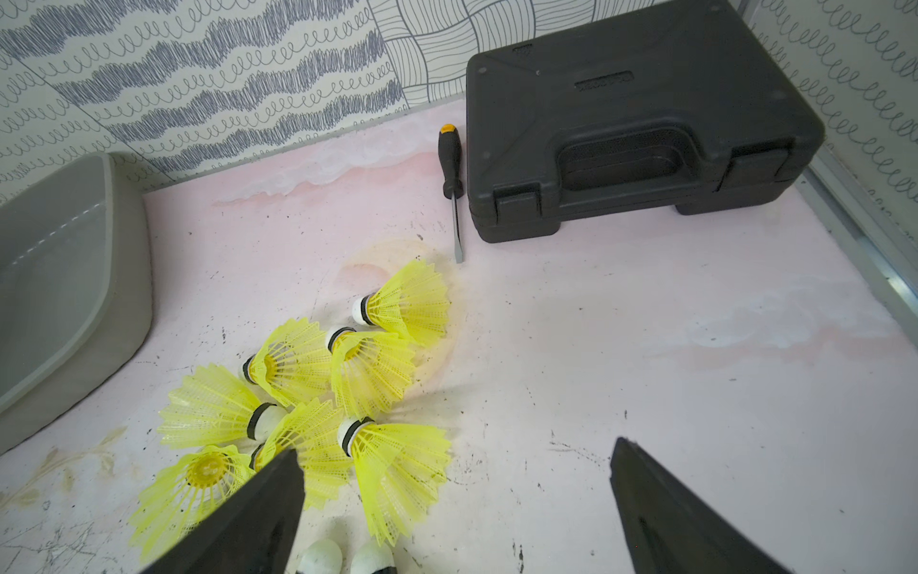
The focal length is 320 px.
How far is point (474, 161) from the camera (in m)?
0.26
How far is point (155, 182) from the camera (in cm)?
52.2
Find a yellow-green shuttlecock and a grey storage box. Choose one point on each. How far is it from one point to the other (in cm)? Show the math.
Yellow-green shuttlecock: pixel (409, 305), depth: about 23.3 cm
Grey storage box: pixel (74, 244), depth: about 46.6 cm
Offset across the image: about 52.4 cm
Depth offset = 46.6 - 23.3 = 23.3 cm
Distance = sqrt(offset across the image^2 + depth offset^2) = sqrt(52.4^2 + 23.3^2) = 57.3 cm
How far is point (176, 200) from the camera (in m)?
0.47
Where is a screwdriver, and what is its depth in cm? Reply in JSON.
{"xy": [447, 146], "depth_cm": 33.6}
